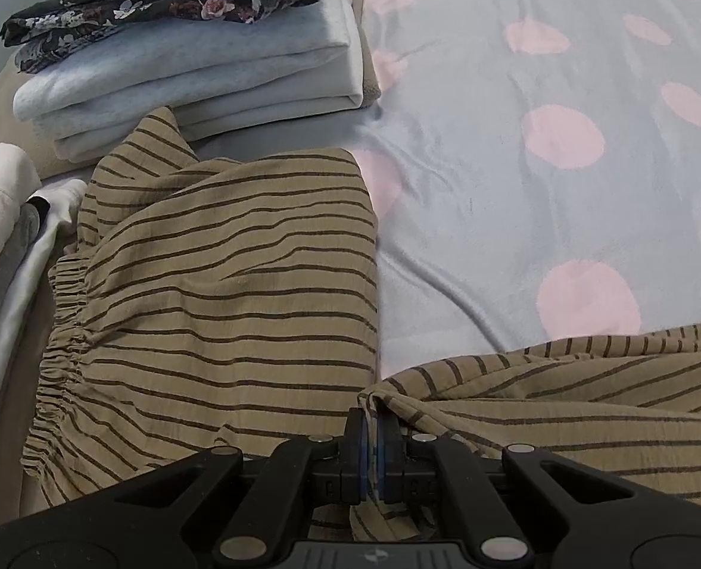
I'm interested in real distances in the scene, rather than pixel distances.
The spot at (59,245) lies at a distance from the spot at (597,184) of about 368 mm.
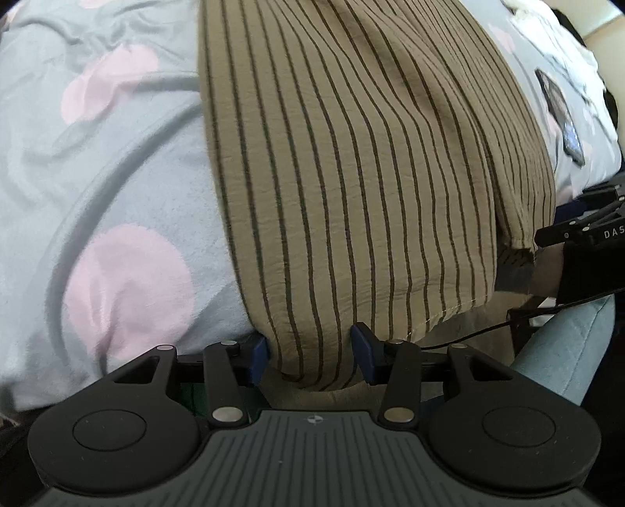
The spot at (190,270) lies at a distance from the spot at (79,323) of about 56 mm.
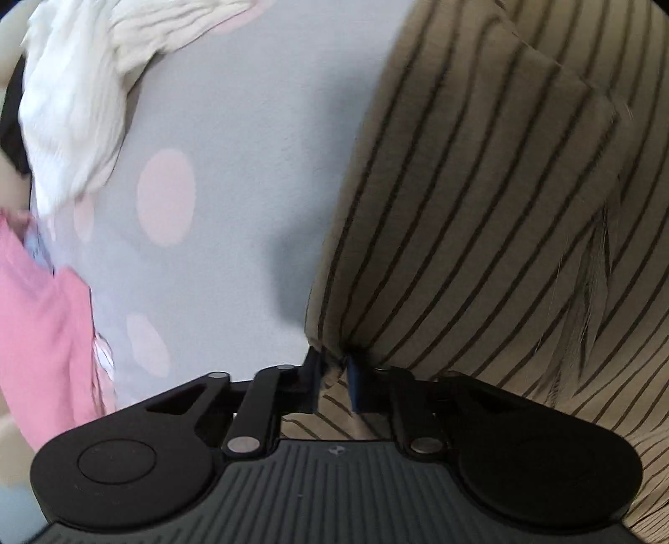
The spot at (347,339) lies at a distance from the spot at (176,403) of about 79 mm.
